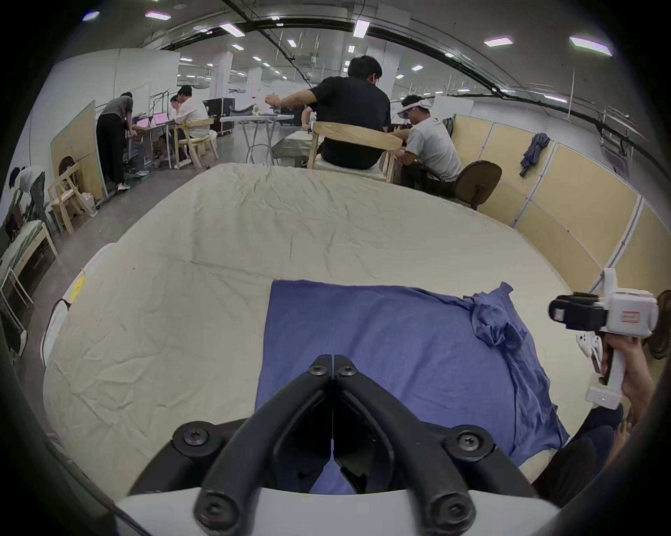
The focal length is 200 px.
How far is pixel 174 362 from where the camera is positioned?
0.632 feet

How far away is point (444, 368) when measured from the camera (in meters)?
0.260

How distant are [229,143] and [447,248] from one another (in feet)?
16.272

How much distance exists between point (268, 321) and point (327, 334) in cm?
8.9

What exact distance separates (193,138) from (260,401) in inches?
124.41

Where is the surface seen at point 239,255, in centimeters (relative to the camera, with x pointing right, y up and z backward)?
(-18.8, 2.7, -36.0)

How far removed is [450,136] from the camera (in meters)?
2.289

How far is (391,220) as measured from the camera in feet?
1.894

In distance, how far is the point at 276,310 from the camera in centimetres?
29.2

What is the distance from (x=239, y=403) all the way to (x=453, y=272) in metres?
0.519

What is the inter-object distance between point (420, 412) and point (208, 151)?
4016 millimetres

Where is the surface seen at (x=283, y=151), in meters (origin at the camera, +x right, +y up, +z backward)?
(-0.472, 1.074, -1.568)

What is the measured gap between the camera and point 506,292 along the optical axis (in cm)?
40.5

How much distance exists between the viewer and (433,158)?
1.257m

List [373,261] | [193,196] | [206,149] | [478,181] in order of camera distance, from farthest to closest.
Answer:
[206,149]
[478,181]
[193,196]
[373,261]

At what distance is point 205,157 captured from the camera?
2.539m

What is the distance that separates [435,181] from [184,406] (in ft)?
5.762

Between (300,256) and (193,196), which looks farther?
(193,196)

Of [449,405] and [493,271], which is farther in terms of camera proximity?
[493,271]

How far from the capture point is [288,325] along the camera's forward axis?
27.7 centimetres

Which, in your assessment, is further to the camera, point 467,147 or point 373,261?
point 467,147

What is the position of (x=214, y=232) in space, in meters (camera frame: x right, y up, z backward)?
(-0.278, 0.084, -0.396)

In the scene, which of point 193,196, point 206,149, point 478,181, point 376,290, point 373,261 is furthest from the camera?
point 206,149
